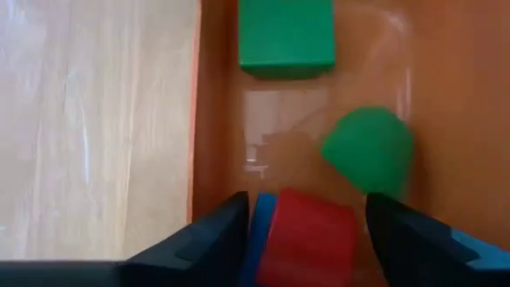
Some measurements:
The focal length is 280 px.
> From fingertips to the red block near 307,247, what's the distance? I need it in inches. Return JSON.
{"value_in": 0.6}
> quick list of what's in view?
An orange bin on a light wood-look surface, a green block, a rounded green piece, a red block, some blue pieces and the dark gripper fingers.
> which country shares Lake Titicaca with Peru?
Bolivia shares Lake Titicaca with Peru.
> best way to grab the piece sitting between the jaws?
Close the jaws gently on its sides and lift straight up so you don't bump the piece right next to it.
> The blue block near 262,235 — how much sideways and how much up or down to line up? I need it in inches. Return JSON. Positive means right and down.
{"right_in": -0.7, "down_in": 0.2}
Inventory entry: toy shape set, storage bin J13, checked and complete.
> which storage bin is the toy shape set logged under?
It's logged under bin J13.
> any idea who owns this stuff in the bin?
No, nothing in the photo shows who owns it.
